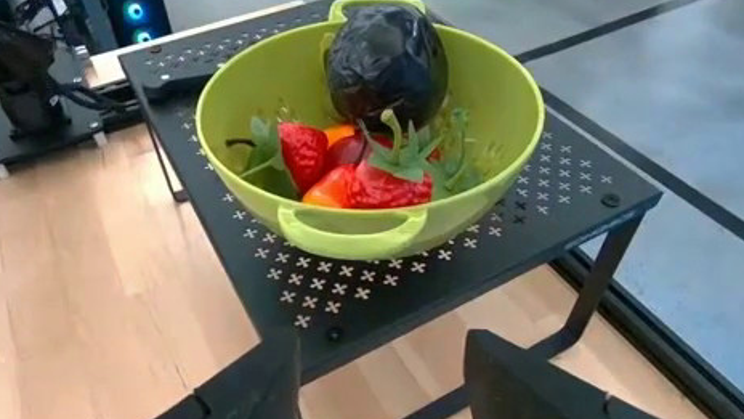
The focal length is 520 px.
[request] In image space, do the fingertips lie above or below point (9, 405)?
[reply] The fingertips appear above point (9, 405) in the shot.
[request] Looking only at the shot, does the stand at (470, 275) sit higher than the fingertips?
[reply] Yes.
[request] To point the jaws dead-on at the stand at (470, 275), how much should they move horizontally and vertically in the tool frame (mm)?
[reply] It's 53 mm to the right and 39 mm down in the gripper's frame.
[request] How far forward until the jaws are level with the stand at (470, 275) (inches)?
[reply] 5.5 in in the pointing direction.
